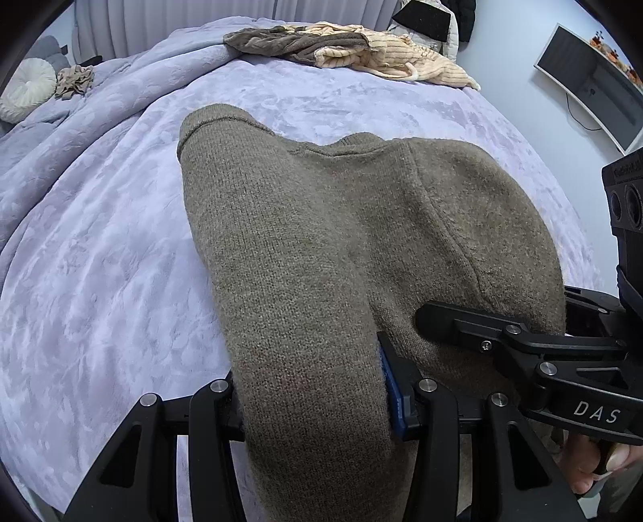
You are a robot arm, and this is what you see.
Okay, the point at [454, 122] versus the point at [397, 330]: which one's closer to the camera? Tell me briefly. the point at [397, 330]
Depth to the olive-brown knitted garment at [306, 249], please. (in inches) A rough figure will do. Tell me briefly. I'd say 4 in.
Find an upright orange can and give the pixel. No upright orange can in view, so I can't say.
